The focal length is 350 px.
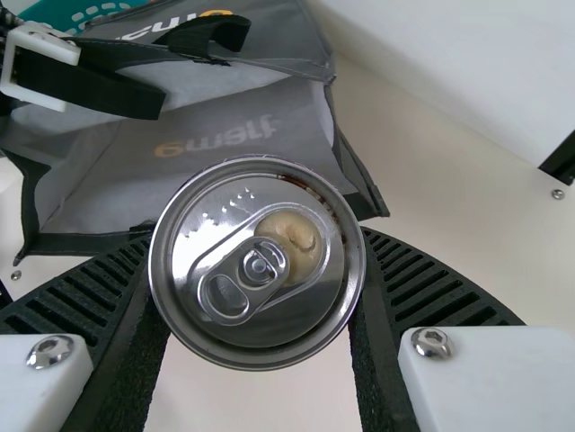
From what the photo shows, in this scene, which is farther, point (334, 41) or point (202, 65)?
point (334, 41)

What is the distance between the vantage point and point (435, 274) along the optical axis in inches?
3.49

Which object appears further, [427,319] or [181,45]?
[181,45]

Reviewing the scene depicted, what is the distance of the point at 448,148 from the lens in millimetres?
474

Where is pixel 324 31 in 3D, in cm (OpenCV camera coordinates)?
(5.8, -28.9, 55.3)

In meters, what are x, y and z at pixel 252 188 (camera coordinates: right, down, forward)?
(-0.009, -0.007, 0.093)

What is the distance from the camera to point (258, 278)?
89 mm

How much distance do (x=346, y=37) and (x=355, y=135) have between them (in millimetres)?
155

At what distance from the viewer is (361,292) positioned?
8.9 cm

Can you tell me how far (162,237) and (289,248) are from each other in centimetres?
3.3

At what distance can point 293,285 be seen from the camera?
0.300ft

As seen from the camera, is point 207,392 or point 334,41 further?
point 334,41

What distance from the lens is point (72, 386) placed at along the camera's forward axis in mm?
60

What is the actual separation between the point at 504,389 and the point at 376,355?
0.022 metres

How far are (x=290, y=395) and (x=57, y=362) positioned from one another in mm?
368

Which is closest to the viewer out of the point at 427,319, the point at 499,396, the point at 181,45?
the point at 499,396

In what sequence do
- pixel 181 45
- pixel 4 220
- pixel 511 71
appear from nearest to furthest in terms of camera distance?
1. pixel 181 45
2. pixel 511 71
3. pixel 4 220

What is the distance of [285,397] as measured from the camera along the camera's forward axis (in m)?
0.384

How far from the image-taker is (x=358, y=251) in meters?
0.093

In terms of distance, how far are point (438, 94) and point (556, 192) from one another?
0.190 metres

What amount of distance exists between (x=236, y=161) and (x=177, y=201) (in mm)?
18

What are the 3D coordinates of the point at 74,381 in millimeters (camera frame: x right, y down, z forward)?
(-37, 29, 61)

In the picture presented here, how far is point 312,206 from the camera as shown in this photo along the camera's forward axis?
3.65 inches
